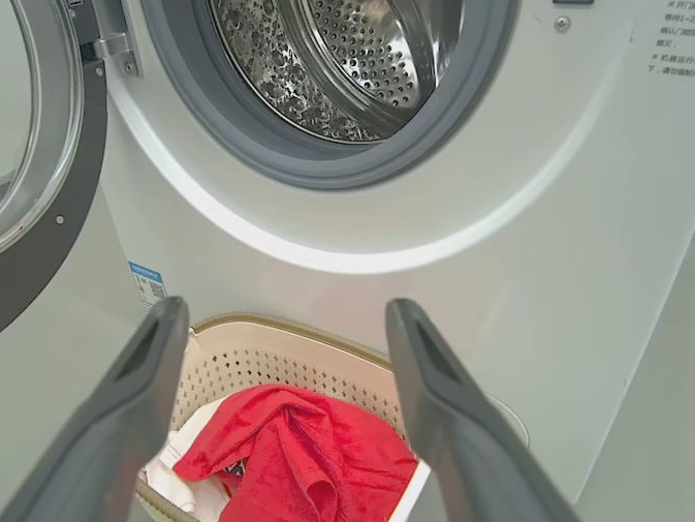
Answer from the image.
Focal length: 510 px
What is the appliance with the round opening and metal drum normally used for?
It is normally used for washing clothes and other laundry.
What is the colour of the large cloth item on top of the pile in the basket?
The large cloth item on top of the pile is red.
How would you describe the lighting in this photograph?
Bright and fairly even.
Estimate the distance from the camera to pixel (517, 178).
I'd estimate 16 inches.
How far is pixel (646, 176) from where the picture was taken?
I'd say 14 inches.
Can you measure pixel (608, 109) to the clothes at (310, 474)?
I get 14 inches.
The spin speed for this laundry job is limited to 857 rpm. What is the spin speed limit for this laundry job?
The spin speed limit for this job is 857 rpm.
What distance is the clothes at (310, 474) from the camera at?
About 17 inches.
